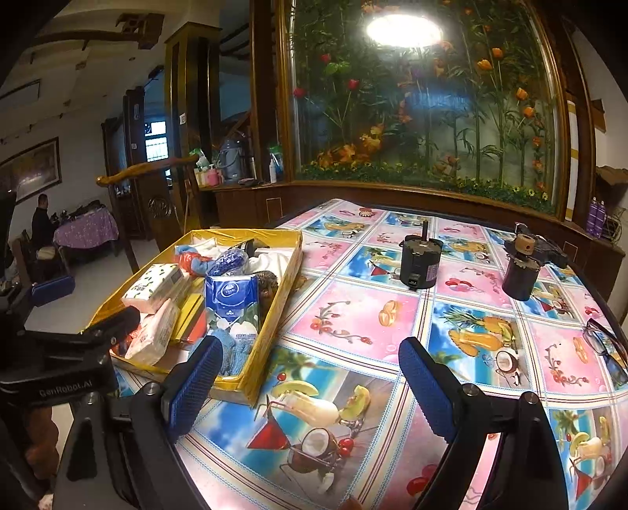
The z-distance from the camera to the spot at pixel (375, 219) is 64 centimeters.
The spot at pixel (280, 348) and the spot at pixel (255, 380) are 6 centimeters apart.
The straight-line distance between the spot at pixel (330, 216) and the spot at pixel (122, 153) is 436 centimeters.
